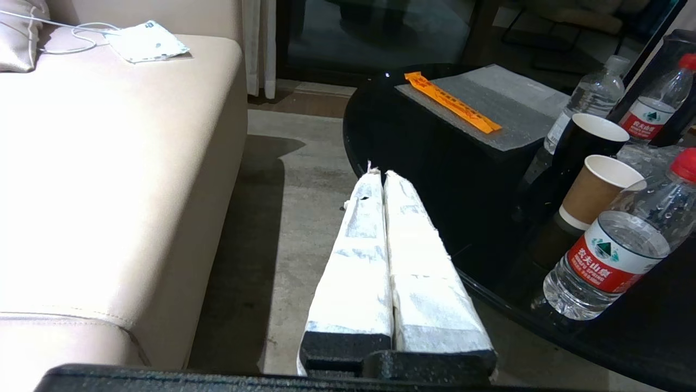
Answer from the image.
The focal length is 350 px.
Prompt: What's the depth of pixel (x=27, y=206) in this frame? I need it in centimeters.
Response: ~41.8 centimeters

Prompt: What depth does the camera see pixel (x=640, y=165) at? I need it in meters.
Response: ~0.649 meters

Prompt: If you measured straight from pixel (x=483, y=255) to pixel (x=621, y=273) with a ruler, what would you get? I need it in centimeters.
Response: ~15.3 centimeters

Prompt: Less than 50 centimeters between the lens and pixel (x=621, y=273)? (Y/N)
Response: Y

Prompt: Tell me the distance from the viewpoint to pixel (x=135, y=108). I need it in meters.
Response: ~0.592 meters

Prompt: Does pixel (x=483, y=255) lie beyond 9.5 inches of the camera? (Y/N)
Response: Y

